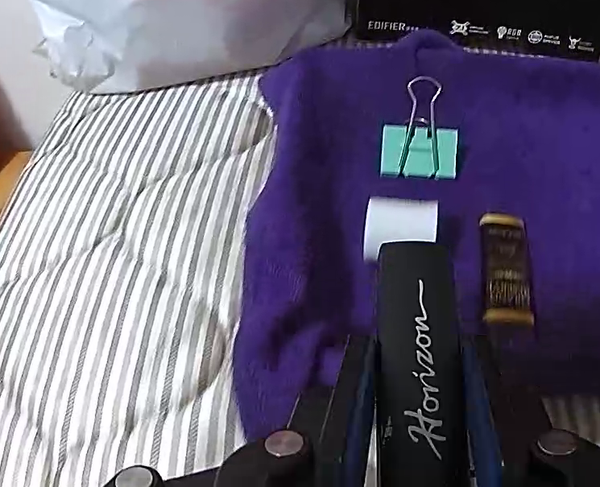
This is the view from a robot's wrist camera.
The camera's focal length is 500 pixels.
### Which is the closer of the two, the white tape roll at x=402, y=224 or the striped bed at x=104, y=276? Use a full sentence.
Of the white tape roll at x=402, y=224 and the striped bed at x=104, y=276, the camera is closer to the white tape roll.

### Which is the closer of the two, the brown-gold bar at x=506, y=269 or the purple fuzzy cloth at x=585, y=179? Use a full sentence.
Of the brown-gold bar at x=506, y=269 and the purple fuzzy cloth at x=585, y=179, the camera is closer to the brown-gold bar.

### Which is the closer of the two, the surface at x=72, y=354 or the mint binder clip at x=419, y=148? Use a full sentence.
Of the surface at x=72, y=354 and the mint binder clip at x=419, y=148, the camera is closer to the surface at x=72, y=354.

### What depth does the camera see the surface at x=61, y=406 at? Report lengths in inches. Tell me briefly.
The surface at x=61, y=406 sits 7.9 inches from the camera.

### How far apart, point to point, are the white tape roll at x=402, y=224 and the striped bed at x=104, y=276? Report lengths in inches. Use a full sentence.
Taking depth into account, the white tape roll at x=402, y=224 and the striped bed at x=104, y=276 are 6.0 inches apart.

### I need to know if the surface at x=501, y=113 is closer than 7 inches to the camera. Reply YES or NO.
NO

